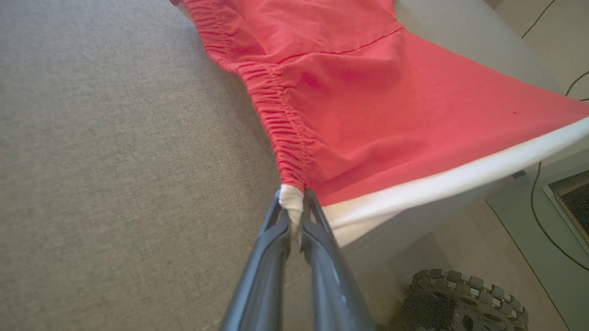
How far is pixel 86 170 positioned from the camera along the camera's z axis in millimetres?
117

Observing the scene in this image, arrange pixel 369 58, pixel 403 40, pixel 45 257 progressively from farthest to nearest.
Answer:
pixel 403 40 → pixel 369 58 → pixel 45 257

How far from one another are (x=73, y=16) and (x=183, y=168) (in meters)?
0.14

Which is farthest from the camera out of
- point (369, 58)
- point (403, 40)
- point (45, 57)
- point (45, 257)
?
point (403, 40)

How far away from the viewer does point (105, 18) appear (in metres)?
0.16

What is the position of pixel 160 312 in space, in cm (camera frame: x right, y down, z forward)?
(-6.9, 8.0, 11.4)

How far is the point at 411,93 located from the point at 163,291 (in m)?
0.24

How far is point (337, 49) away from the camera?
0.20m

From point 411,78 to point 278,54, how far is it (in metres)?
0.14

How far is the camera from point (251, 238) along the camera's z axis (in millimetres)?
138

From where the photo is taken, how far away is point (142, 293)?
11.3cm

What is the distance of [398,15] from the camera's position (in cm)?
27.7

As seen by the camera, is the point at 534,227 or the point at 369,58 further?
the point at 534,227

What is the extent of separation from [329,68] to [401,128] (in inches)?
3.03

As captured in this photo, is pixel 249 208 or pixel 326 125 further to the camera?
pixel 326 125

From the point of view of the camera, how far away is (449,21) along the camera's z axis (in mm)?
331

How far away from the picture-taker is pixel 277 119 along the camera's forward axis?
129 millimetres

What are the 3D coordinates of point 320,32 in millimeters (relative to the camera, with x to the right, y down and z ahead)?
(24, -112, 198)

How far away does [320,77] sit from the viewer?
170 mm

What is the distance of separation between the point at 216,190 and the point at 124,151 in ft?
0.18

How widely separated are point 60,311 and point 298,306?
12.0cm

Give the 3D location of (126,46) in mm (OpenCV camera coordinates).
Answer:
(-114, -77, 151)

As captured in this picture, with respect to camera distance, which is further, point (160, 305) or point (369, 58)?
point (369, 58)
